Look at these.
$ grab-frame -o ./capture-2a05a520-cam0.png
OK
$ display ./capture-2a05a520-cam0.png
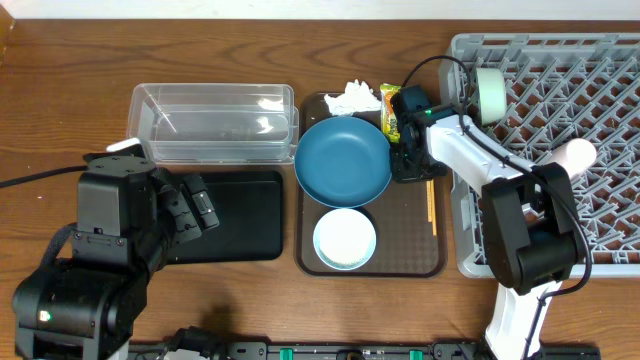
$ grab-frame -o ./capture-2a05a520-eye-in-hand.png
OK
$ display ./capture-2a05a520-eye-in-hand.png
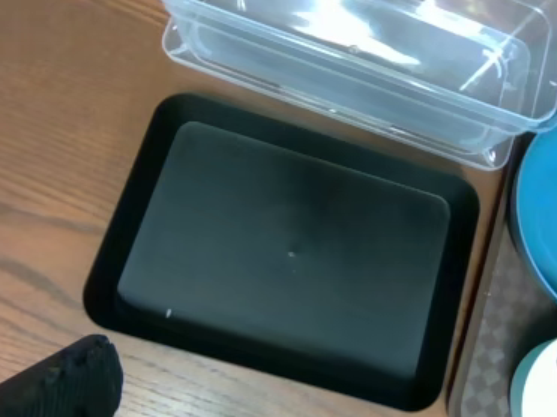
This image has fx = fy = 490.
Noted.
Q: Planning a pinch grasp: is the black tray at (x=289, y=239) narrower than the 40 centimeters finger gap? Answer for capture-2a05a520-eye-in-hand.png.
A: Yes
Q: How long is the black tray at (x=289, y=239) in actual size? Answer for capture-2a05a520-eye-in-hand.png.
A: Roughly 28.1 centimeters at its longest.
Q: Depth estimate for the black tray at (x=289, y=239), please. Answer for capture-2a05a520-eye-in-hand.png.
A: Close to 40.2 centimeters.
